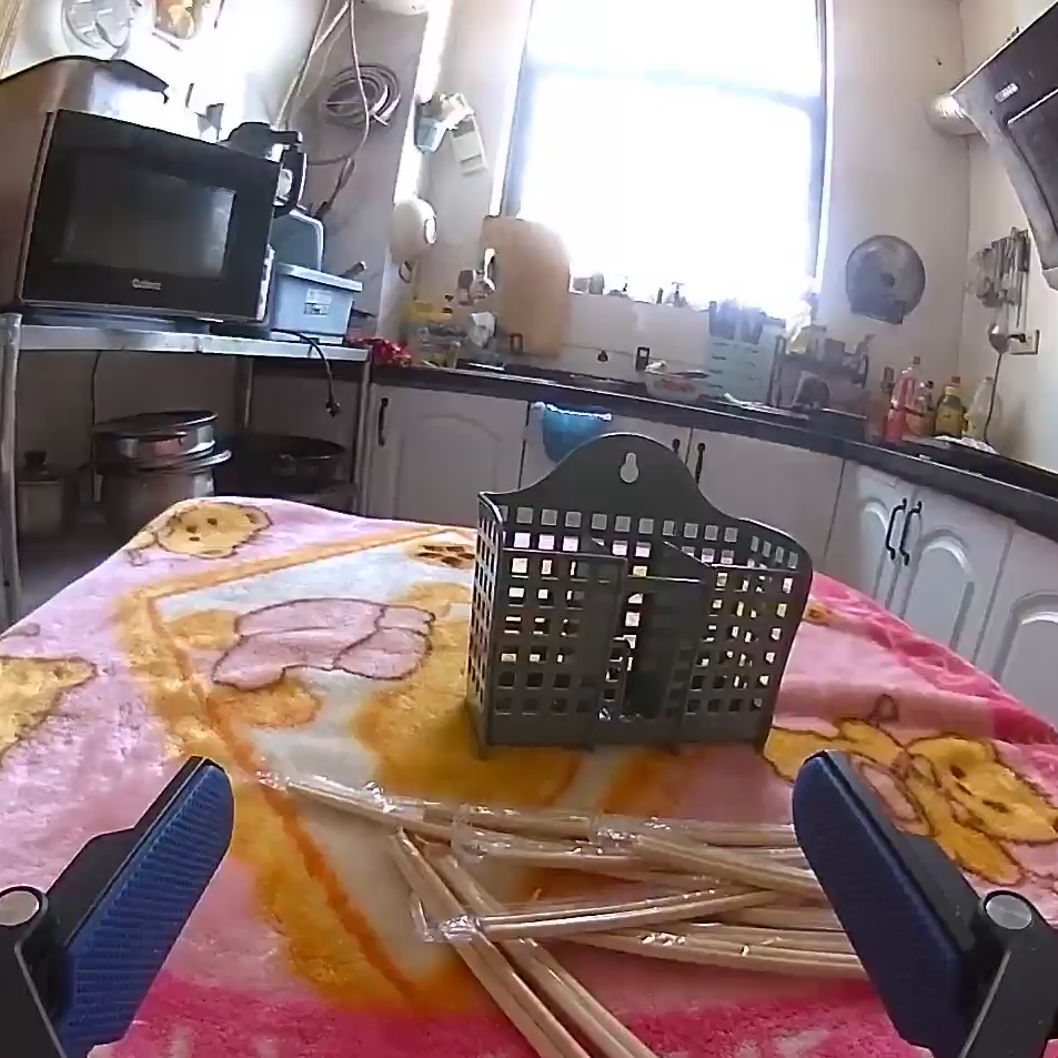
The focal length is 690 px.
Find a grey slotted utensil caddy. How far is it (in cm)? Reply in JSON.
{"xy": [635, 613], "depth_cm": 35.0}
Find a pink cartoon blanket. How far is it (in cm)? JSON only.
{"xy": [314, 1049], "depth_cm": 16.4}
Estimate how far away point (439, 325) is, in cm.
205.9
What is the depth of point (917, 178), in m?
1.767
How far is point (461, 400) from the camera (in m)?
1.719
